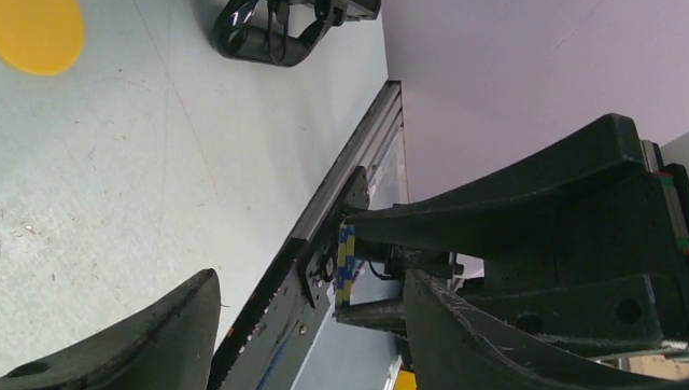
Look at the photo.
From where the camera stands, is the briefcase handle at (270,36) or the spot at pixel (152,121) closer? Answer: spot at pixel (152,121)
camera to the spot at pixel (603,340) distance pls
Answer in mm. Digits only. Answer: 150
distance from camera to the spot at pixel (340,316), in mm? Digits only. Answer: 198
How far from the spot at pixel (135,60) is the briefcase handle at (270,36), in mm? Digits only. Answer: 118
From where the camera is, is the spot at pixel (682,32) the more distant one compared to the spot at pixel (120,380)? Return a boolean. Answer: True
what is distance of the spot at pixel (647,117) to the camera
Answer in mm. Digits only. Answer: 680
